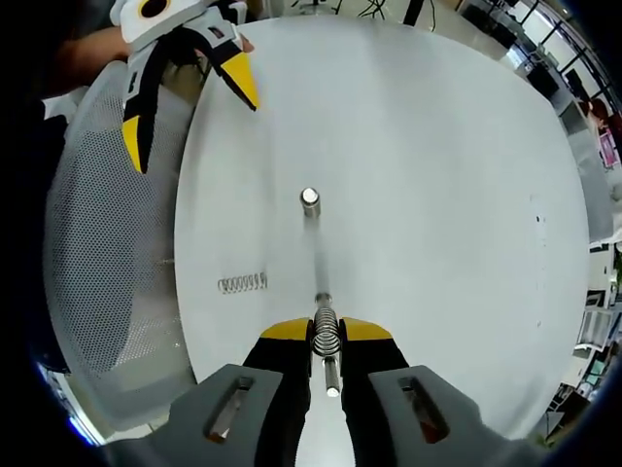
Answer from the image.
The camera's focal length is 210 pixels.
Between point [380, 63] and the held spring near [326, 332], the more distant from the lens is point [380, 63].
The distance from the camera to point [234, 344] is 0.195 m.
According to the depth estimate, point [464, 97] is 0.247 m from the camera.
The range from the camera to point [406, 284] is 0.206 m.
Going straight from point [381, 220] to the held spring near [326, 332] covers 0.143 m.
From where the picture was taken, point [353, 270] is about 0.207 m away.
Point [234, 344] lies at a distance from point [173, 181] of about 0.233 m.
